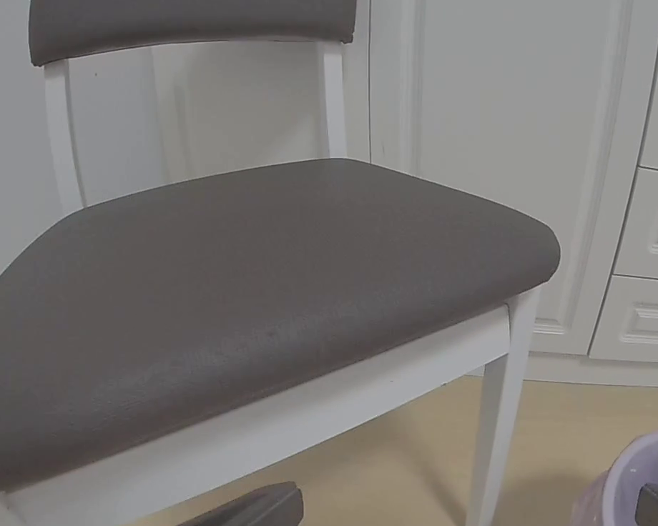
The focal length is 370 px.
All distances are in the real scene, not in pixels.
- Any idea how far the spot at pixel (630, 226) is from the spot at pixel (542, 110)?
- approximately 0.227 meters
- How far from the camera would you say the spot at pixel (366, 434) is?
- approximately 0.604 meters
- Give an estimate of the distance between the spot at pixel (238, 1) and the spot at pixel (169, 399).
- approximately 0.446 meters
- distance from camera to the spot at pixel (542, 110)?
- approximately 0.434 meters
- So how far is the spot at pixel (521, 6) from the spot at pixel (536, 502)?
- approximately 0.703 meters
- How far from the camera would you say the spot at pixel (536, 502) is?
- approximately 0.411 meters
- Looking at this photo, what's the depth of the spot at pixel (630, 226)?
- approximately 0.436 meters
